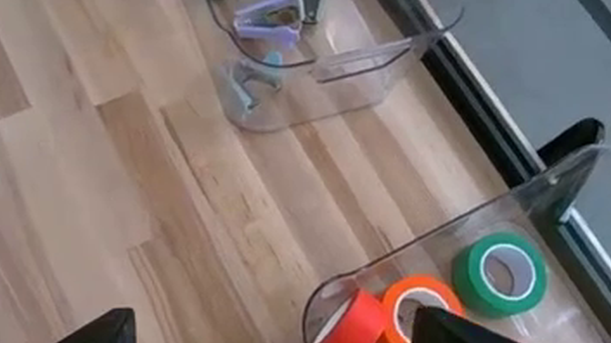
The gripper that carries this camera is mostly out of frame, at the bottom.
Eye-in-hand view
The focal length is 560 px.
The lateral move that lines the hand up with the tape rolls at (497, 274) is 18.8 centimeters to the right.
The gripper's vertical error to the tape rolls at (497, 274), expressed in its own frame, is 11.9 centimeters down.
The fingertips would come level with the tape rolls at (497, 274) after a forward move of 28.2 centimeters.
